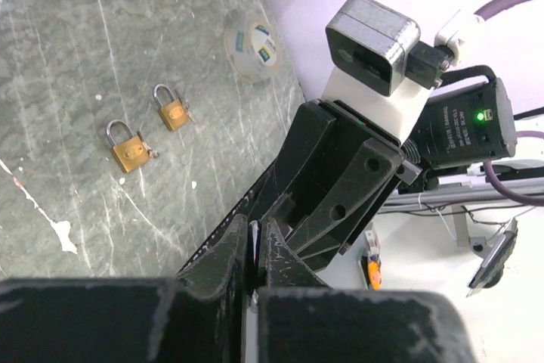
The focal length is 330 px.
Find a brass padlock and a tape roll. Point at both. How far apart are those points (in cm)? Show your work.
Brass padlock: at (129, 151), depth ≈ 36.6 cm
Tape roll: at (251, 43), depth ≈ 54.9 cm
Gap across the image ≈ 23.7 cm
Depth gap = 54.9 − 36.6 = 18.3 cm
Distance = √(gap across the image² + depth gap²) = √(23.7² + 18.3²) = 29.9 cm
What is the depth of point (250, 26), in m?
0.563
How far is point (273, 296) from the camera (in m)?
0.033
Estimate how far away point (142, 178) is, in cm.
38.9
